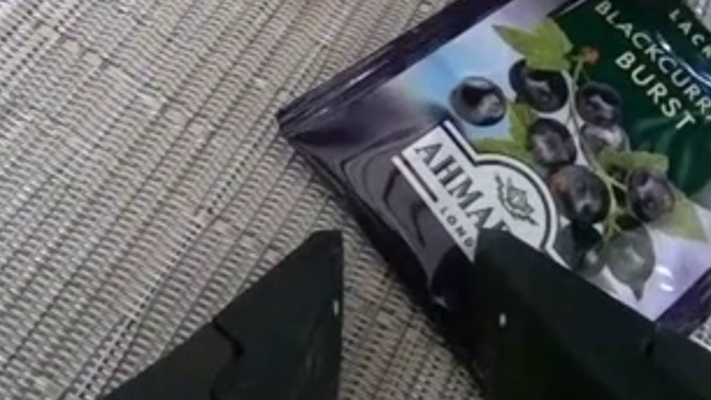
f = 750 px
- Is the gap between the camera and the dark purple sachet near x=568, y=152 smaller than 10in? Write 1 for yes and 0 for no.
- 1
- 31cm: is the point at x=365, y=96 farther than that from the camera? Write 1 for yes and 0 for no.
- 0
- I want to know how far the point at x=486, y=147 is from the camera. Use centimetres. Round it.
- ~13cm
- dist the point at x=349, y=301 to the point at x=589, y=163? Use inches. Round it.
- ~2in
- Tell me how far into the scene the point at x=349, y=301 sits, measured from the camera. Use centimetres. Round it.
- ~12cm
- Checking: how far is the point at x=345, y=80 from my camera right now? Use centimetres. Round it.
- ~13cm
